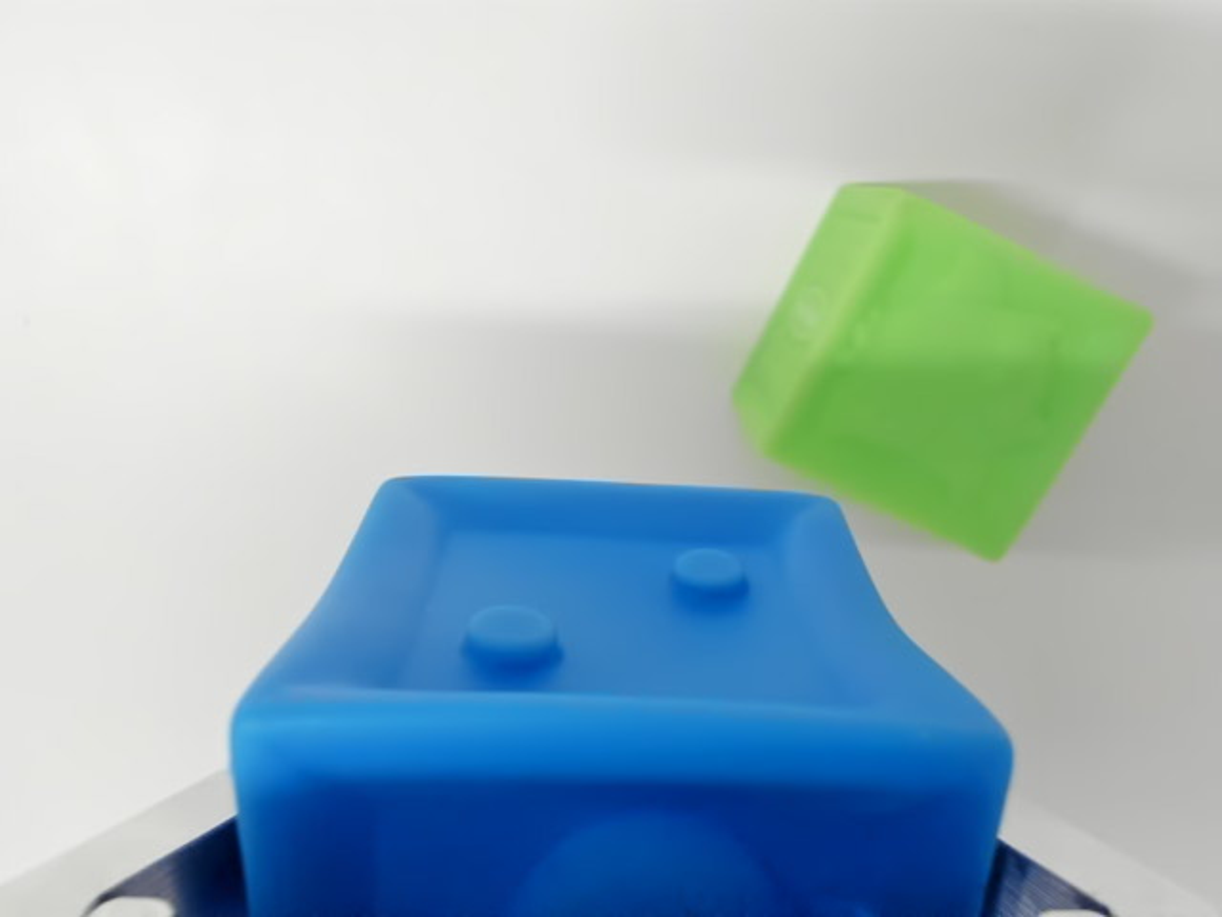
Does the green cube have a width larger than 4 inches?
1) Yes 2) No
=> 2
